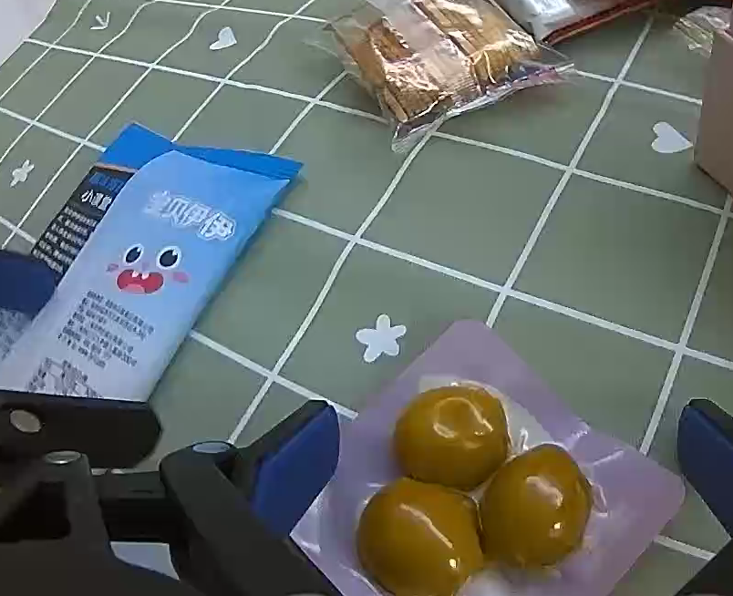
The surface at (249, 95) lies at roughly 25.9 centimetres from the camera.
The 3D distance between the surface at (128, 46) and the surface at (677, 8) comes to 25.6 centimetres.
The surface at (128, 46) is at a depth of 31.0 centimetres.
The surface at (411, 416) lies at roughly 15.5 centimetres from the camera.
From where the picture was taken, the surface at (677, 8) is about 23.0 centimetres away.
The camera's distance to the surface at (201, 218) comes out to 21.4 centimetres.
From the viewpoint of this photo, the surface at (110, 247) is 21.4 centimetres away.
